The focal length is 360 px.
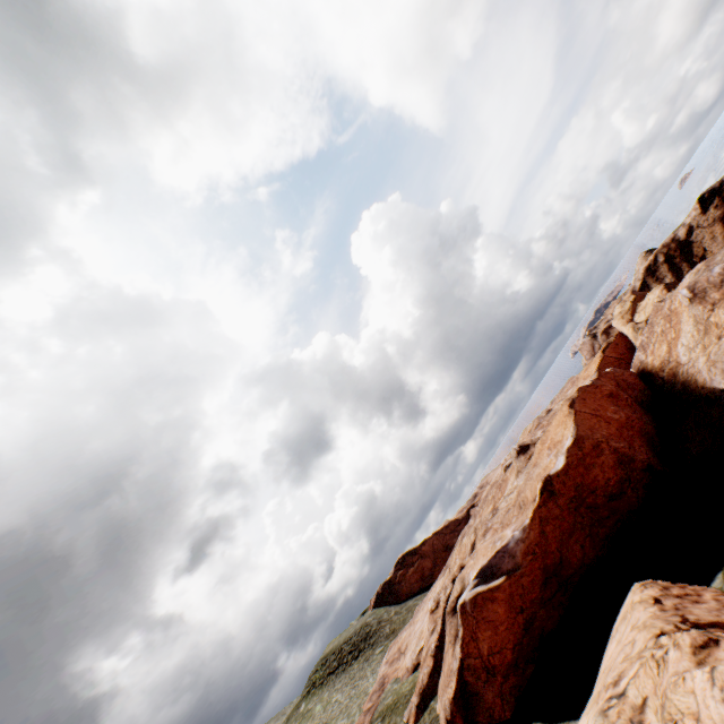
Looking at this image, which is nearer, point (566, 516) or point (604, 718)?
point (604, 718)

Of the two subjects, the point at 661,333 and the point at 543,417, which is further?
the point at 543,417

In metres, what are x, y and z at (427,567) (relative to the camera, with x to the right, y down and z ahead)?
(11.89, 37.54, 66.19)

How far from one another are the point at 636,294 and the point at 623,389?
97.1 ft

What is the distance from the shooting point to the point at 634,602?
17516 millimetres

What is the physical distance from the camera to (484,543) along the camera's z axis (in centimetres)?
3008

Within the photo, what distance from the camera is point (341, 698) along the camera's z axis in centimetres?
4450

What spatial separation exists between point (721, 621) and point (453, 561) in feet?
90.4

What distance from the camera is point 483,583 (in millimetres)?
25141

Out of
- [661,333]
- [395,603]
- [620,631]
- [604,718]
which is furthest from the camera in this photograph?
[395,603]

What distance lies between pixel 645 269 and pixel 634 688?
2798 inches

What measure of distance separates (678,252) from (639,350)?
27.3 meters

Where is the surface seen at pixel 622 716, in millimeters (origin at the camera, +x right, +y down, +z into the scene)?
(8717, 11856, 12102)

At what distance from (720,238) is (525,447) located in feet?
144

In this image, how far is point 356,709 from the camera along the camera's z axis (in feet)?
120

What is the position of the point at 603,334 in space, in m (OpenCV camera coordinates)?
(48.00, -5.51, 71.94)

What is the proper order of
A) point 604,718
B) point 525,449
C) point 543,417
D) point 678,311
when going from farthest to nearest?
point 543,417, point 525,449, point 678,311, point 604,718

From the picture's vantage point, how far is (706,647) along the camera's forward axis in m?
11.6

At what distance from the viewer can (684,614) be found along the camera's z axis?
15078 millimetres

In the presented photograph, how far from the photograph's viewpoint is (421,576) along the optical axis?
65.4m

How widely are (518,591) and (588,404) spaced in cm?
1798

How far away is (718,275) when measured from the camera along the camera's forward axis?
3238 centimetres

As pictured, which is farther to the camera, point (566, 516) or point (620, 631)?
point (566, 516)
